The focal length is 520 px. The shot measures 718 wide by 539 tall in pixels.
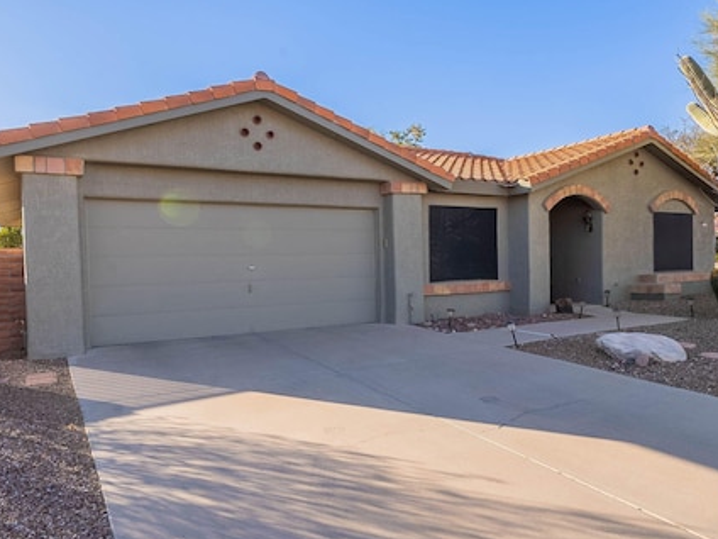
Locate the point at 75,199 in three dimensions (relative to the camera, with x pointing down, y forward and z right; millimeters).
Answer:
(-1083, 7950, -4329)

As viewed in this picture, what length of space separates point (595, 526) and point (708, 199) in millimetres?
15922

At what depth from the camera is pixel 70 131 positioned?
7.65 meters

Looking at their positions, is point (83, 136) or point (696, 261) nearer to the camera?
point (83, 136)

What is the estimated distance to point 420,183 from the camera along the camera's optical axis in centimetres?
1099

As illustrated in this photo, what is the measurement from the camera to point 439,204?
11.6m

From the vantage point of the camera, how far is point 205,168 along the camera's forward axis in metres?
9.02

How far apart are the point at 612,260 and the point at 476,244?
13.3ft

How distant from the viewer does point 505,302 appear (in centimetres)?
1236

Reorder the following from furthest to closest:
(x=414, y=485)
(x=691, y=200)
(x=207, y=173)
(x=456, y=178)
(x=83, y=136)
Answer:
(x=691, y=200) → (x=456, y=178) → (x=207, y=173) → (x=83, y=136) → (x=414, y=485)

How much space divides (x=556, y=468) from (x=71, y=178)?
765cm

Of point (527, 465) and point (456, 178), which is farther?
point (456, 178)

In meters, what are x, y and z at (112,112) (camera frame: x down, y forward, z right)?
(-2.42, 7.99, -3.79)

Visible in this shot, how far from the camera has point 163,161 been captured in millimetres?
8620

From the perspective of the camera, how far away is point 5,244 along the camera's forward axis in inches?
757

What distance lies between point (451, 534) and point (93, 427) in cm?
346

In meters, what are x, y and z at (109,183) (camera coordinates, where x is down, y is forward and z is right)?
(-1.41, 8.51, -4.08)

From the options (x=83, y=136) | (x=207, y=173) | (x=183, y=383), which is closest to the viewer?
(x=183, y=383)

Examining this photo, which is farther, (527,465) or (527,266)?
(527,266)

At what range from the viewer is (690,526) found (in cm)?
315

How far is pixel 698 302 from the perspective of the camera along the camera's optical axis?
45.5ft

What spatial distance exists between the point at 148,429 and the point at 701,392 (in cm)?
592

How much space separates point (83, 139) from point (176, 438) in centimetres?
556
